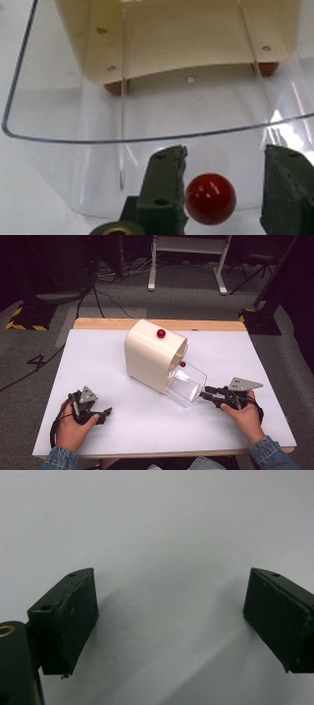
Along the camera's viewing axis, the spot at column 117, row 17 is 263 millimeters out.
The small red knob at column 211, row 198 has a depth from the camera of 100 millimeters.
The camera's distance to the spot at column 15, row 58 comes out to 296 millimeters.
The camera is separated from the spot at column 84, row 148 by 129 millimeters.
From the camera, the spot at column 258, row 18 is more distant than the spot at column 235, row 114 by 40 millimeters.
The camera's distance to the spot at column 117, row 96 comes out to 231 millimeters.
